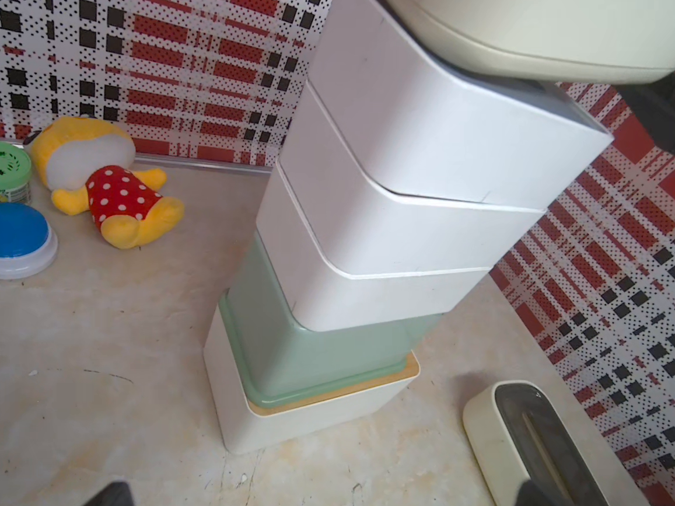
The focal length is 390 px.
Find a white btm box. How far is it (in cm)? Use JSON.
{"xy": [448, 132], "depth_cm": 19.5}
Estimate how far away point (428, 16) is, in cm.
18.0
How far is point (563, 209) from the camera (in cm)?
76.7
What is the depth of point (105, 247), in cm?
49.3
